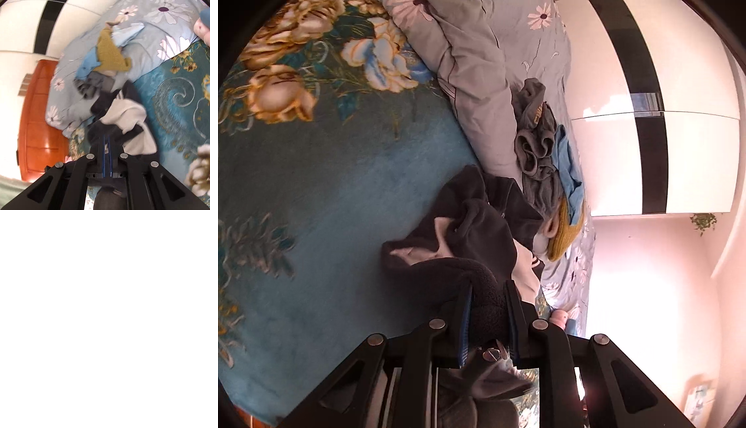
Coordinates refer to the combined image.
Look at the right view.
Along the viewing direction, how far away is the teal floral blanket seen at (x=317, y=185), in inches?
About 6.5 in.

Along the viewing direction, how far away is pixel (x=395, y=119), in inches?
About 9.7 in.

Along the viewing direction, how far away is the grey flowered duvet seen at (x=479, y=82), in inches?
About 11.9 in.

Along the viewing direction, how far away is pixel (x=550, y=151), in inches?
About 17.6 in.

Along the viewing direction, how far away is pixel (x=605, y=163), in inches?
About 53.5 in.

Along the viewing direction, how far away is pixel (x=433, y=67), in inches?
About 11.0 in.

